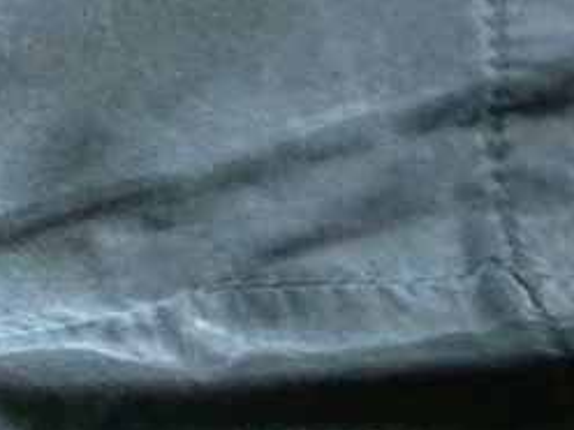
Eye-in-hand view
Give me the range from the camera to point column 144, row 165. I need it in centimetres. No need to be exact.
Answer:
11 centimetres
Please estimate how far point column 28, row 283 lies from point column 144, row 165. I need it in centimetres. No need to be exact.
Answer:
3 centimetres
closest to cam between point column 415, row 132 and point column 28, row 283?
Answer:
point column 415, row 132
